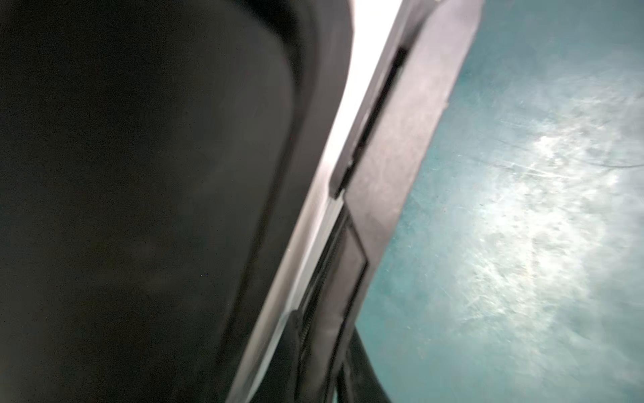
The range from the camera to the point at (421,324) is 22 cm.
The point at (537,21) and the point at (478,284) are 20 cm apart.
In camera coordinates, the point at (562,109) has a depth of 17 cm.
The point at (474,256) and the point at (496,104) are 12 cm apart.
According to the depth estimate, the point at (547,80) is 17 cm from the camera.
